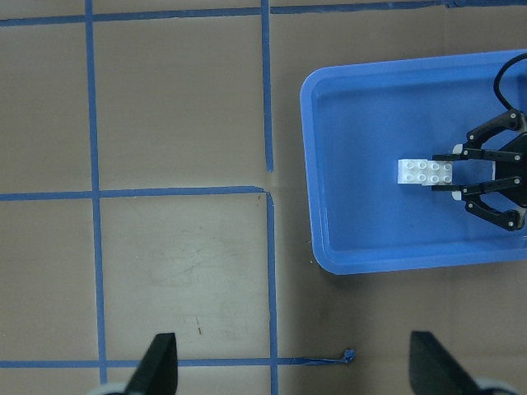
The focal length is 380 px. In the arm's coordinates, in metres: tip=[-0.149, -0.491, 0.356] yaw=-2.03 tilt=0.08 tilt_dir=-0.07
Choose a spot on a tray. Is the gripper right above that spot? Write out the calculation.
Tray: at (396, 262)
Spot straight below the gripper: (283, 232)
Error right in the picture ≈ 0.145 m
Error up in the picture ≈ -0.036 m
Picture right, in the arm's axes = (cos(yaw), sin(yaw)) = (cos(-2.03), sin(-2.03)) = (-0.443, -0.896)
Picture up, in the arm's axes = (-sin(yaw), cos(yaw)) = (0.896, -0.443)
Move = error right × picture right + error up × picture up = 0.145 × (-0.443, -0.896) + (-0.036) × (0.896, -0.443) = (-0.096, -0.114) m
New position = tip + move = (-0.149, -0.491) + (-0.096, -0.114) = (-0.245, -0.605) m
Distance to move = √((-0.096)² + (-0.114)²) = 0.149 m
Lined up (within 0.02 m)? 0.149 ≥ 0.02, so no
